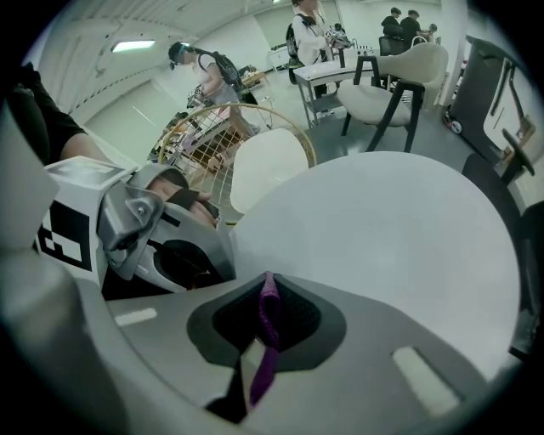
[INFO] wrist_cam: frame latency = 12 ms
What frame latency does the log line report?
The log line reports a frame latency of 12 ms.
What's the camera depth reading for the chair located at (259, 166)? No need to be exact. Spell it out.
four hundred eighty-three millimetres
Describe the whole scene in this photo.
A wide-angle view shows a bright room with pale walls, with a round white surface and grey and white equipment close to the camera. Behind them are chairs, tables and several people, some of them wearing backpacks. A ceiling light is on at the upper left.
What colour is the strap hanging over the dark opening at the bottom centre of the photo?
The strap is purple.
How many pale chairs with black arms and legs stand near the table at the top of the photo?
There is one such chair.
